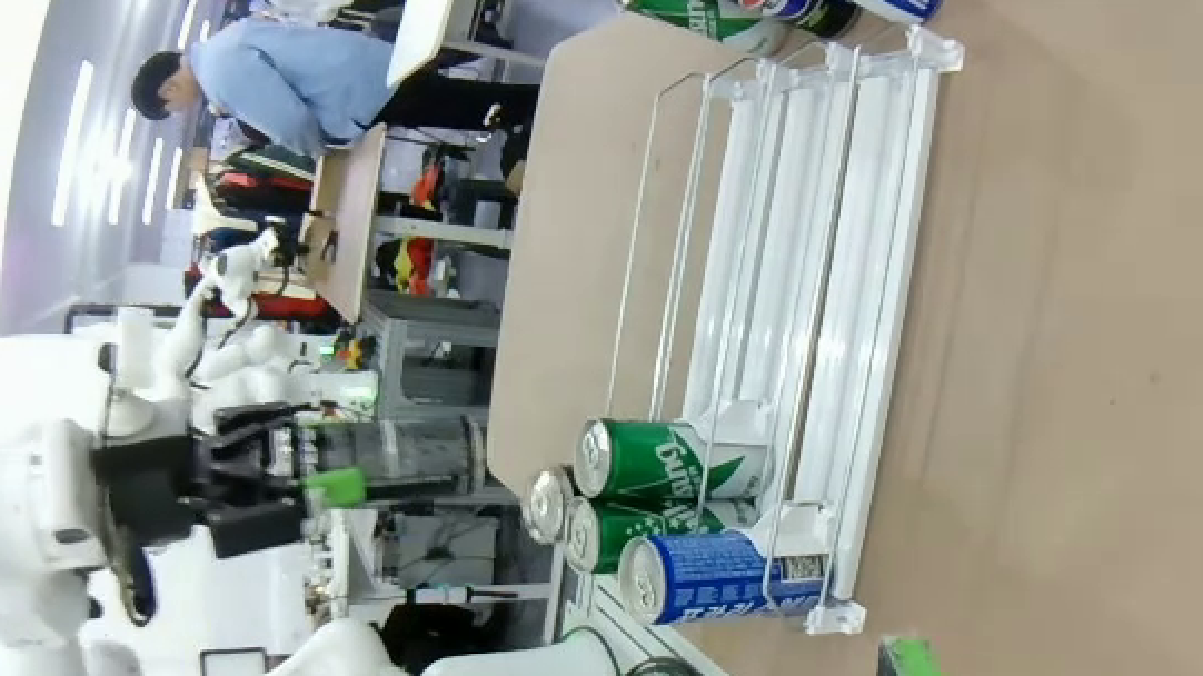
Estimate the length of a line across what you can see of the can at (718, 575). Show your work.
Actual size: about 13.1 cm
Endpoints: (619, 581), (825, 569)
Size in pixels = sqrt((825 - 619)^2 + (581 - 569)^2) = 206 px
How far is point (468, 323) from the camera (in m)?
2.694
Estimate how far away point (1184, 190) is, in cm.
33.4
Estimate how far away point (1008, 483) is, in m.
0.424
